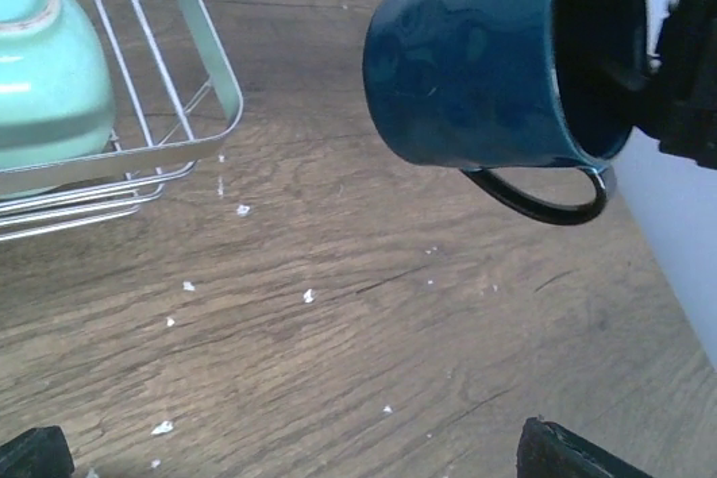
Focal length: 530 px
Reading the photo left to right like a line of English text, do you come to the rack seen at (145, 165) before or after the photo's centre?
Before

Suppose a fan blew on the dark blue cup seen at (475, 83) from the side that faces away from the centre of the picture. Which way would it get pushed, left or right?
Left

